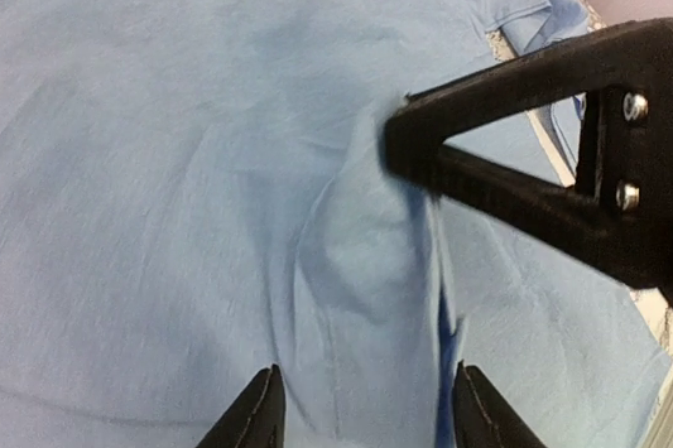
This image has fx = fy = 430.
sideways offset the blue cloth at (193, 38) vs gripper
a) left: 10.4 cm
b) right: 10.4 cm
a) left: 10.4 cm
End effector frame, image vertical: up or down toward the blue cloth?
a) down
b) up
b) up
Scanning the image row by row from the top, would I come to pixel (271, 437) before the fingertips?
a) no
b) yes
a) no
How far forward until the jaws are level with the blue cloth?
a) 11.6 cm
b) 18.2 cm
b) 18.2 cm
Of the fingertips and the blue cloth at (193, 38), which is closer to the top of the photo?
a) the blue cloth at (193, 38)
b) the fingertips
a) the blue cloth at (193, 38)
